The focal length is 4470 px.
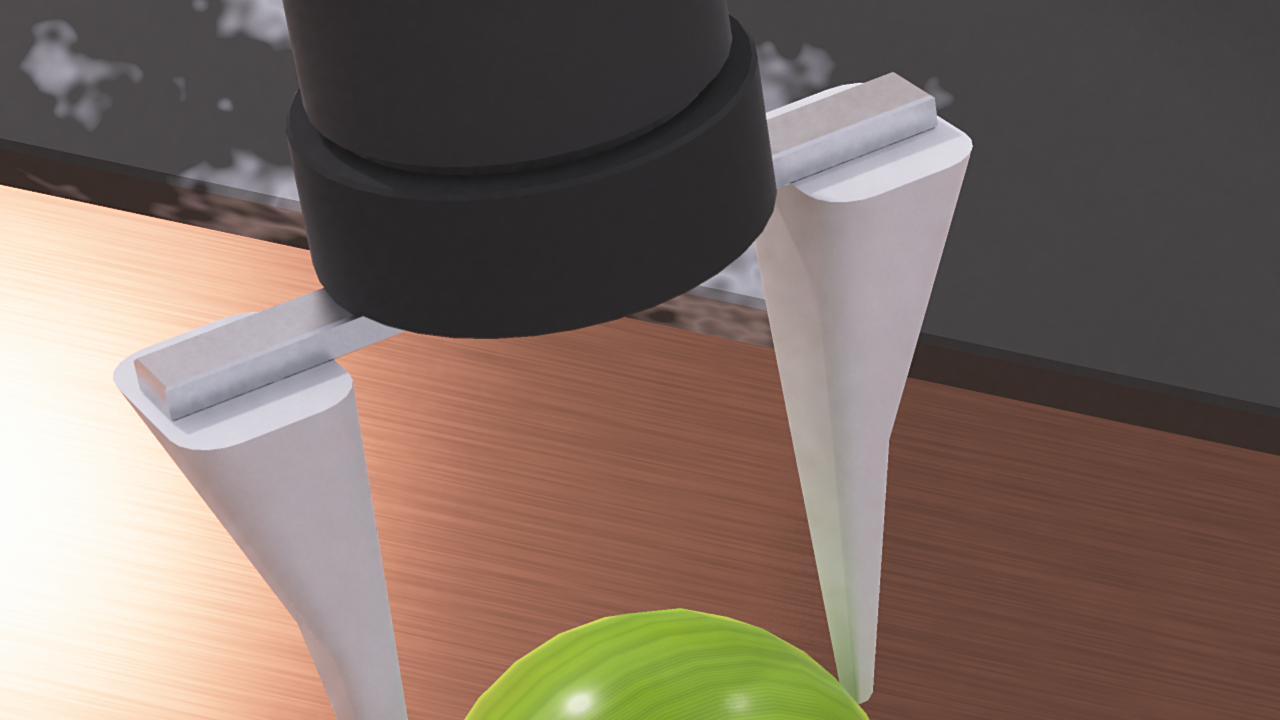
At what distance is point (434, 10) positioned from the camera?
2.094 feet

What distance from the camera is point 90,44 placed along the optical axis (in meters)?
1.130

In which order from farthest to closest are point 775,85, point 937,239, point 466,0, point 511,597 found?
point 511,597, point 775,85, point 937,239, point 466,0

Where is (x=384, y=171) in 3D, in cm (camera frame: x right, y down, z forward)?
(-3.8, -2.8, 66.0)

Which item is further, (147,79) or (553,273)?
(147,79)

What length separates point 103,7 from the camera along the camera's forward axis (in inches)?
44.65

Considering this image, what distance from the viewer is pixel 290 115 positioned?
0.681m

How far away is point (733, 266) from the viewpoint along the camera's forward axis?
1.107m

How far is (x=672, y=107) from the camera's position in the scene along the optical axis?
656 mm

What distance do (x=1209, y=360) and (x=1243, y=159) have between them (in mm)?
55

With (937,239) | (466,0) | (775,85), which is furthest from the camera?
(775,85)

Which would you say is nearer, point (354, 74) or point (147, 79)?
point (354, 74)

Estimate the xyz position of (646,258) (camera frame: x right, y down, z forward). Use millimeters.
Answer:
(1, -15, 658)

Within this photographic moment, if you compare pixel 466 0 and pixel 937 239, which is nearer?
pixel 466 0

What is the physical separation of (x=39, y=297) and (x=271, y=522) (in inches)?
43.43

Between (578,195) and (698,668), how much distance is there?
104mm

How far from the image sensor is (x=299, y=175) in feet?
2.209

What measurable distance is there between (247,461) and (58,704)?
105.5cm

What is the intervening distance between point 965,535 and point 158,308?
1.076 ft

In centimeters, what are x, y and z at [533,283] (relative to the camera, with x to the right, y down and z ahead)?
(-1.6, -1.1, 65.6)

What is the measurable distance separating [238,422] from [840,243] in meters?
0.102

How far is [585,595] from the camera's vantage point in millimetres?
1710

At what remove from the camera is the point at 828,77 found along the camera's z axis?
1125 millimetres
